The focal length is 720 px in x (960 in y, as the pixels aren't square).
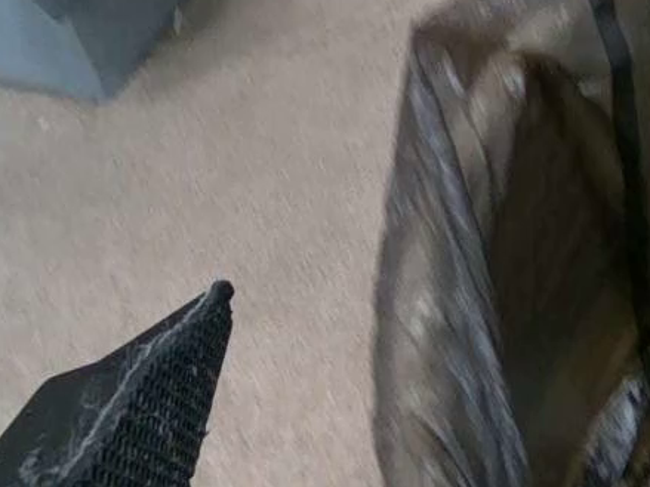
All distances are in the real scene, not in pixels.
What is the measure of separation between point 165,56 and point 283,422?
0.329 m

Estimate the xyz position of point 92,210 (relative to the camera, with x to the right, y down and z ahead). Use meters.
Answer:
(-0.172, -0.018, 0.592)

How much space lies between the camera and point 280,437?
1.465ft

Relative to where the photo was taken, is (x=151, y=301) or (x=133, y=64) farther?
(x=133, y=64)

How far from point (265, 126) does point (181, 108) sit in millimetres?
79

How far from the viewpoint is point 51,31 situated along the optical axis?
2.114 feet

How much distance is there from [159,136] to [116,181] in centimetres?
4.4

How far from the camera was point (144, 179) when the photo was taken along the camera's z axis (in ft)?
1.963

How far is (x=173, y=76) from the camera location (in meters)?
0.661

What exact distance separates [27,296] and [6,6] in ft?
0.704

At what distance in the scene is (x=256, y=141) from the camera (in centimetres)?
59.5

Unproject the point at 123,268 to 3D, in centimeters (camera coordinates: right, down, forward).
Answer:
(-14.0, 1.4, 55.4)

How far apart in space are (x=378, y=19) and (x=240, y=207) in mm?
187

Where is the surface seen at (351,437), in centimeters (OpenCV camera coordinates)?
(1.7, 8.6, 43.5)

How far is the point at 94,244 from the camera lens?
1.876 feet

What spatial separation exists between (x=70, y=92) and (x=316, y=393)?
1.141 ft

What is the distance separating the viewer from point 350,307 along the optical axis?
1.587 feet

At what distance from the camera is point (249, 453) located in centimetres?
44.6

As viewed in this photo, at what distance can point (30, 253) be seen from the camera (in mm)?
582
